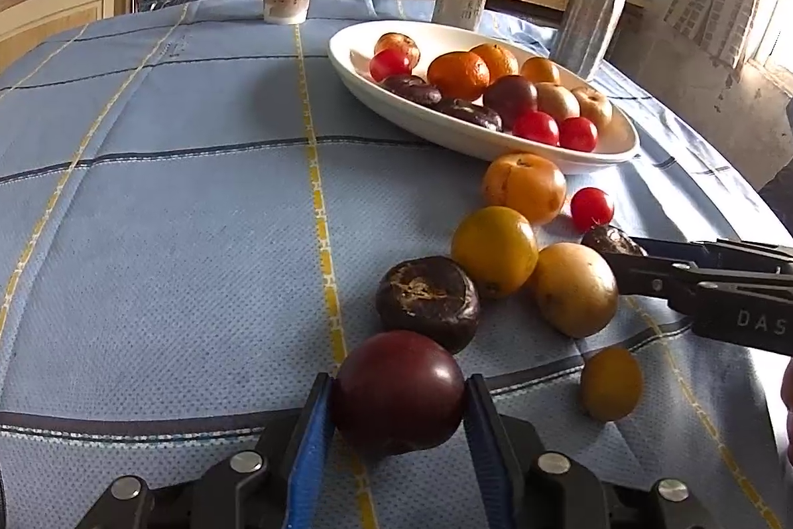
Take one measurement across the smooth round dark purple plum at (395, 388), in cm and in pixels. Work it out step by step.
True size ≈ 3.6 cm
Endpoints: (387, 332), (405, 453)
Apparent size = √((405 − 387)² + (453 − 332)²) = 122 px
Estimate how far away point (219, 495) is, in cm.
6.6
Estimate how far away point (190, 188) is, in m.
0.190
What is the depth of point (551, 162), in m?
0.201
